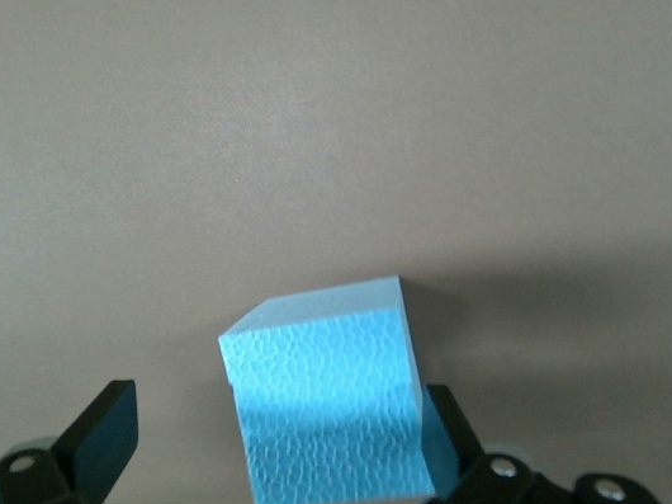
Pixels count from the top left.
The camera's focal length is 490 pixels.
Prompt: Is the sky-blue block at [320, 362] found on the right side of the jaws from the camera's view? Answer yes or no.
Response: Yes

